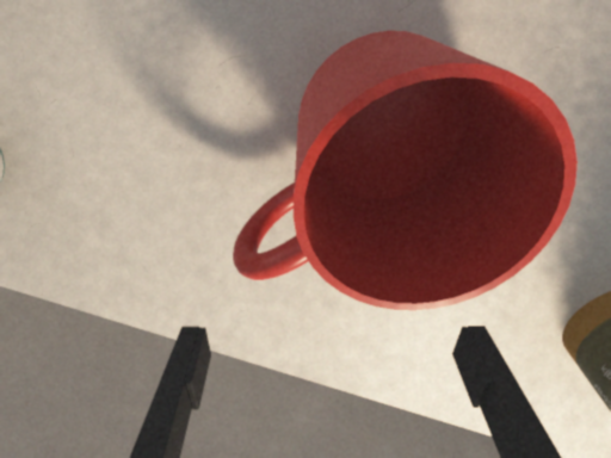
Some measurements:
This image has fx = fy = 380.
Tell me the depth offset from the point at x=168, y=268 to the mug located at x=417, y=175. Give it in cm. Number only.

-3.6

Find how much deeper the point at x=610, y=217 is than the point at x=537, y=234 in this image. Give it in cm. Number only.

8.4

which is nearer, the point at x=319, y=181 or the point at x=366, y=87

point at x=366, y=87

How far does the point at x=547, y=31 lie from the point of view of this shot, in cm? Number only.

14.9

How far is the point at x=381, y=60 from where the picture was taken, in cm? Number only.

10.4

